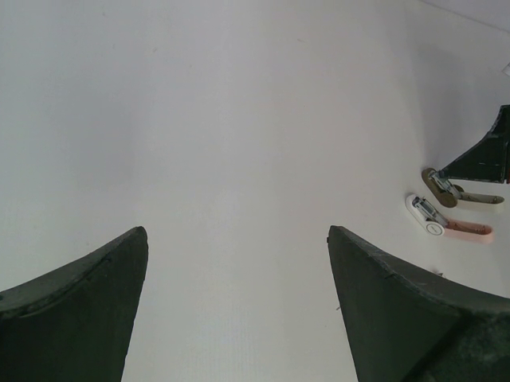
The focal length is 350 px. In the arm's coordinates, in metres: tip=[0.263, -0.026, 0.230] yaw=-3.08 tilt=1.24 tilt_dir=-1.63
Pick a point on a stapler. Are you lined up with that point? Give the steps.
Stapler: pixel (429, 216)
Where the gripper would land if lowered straight down: (167, 279)
Error right in the image ≈ 0.352 m
Error up in the image ≈ 0.091 m
Image right, in the arm's axes = (cos(yaw), sin(yaw)) = (cos(-3.08), sin(-3.08)) = (-0.998, -0.062)
Image up, in the arm's axes = (-sin(yaw), cos(yaw)) = (0.062, -0.998)
Move = error right × image right + error up × image up = 0.352 × (-0.998, -0.062) + 0.091 × (0.062, -0.998) = (-0.346, -0.113) m
Goal = tip + move = (0.263, -0.026) + (-0.346, -0.113) = (-0.083, -0.139) m
Length of the move = √((-0.346)² + (-0.113)²) = 0.364 m
Lined up (within 0.02 m)? 0.364 ≥ 0.02, so no
